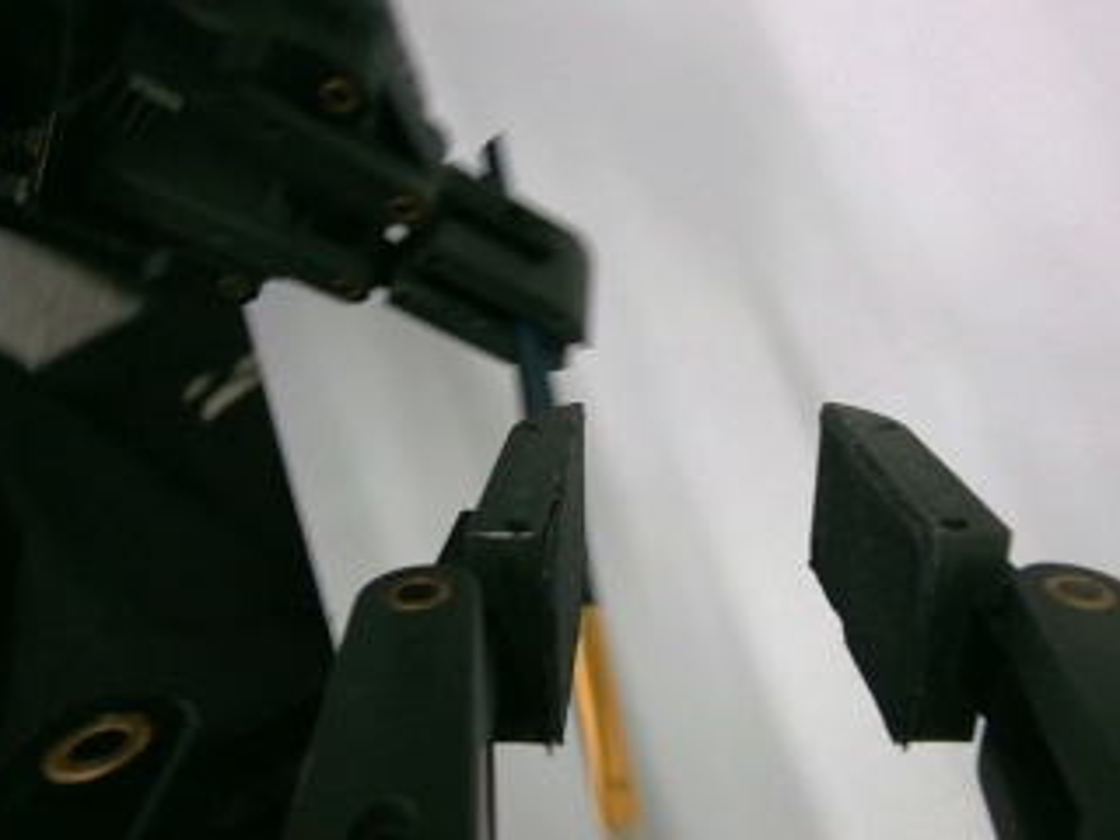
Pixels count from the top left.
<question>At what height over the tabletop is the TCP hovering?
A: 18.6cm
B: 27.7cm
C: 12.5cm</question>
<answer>C</answer>
